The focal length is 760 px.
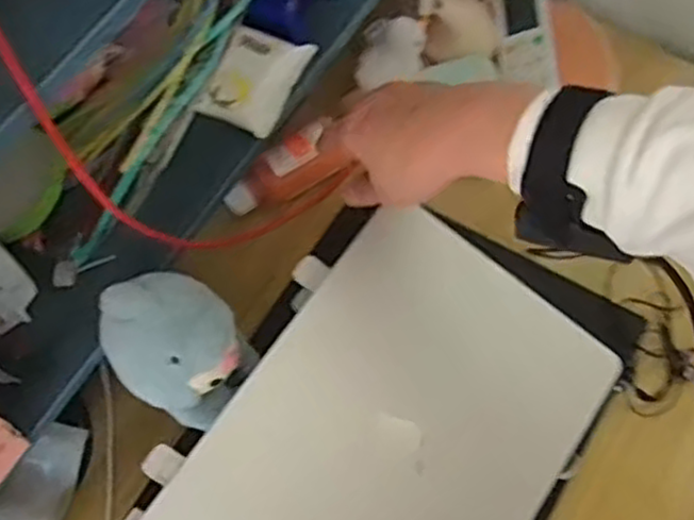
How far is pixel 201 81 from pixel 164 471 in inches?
10.86

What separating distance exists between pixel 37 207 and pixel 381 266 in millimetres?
259

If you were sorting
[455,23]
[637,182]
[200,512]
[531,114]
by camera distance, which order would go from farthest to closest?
[455,23]
[200,512]
[531,114]
[637,182]

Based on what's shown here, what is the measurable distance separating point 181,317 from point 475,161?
20.3 centimetres

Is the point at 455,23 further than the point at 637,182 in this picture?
Yes

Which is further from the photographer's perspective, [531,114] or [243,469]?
[243,469]

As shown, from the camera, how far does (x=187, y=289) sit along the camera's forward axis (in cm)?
49.2

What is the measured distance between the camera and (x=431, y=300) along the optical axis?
621mm

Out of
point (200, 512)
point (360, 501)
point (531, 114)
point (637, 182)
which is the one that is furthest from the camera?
point (360, 501)

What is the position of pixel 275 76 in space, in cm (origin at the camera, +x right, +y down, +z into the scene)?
(-5.2, -13.3, 57.7)

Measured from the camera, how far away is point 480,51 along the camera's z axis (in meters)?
0.730

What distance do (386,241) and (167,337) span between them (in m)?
0.216

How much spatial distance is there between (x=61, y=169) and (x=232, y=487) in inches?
9.95

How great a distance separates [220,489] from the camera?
1.631 feet

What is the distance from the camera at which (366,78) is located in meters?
0.681

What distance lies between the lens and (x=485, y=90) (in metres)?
0.408

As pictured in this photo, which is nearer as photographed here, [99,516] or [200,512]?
[200,512]

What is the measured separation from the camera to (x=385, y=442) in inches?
22.27

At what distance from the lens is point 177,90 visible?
0.558 m

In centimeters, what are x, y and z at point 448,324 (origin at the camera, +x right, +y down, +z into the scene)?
(8.3, 5.4, 61.8)

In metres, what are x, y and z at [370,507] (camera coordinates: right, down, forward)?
(0.017, 0.179, 0.536)

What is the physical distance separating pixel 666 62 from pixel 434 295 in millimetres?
323

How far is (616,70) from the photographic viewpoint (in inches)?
28.05
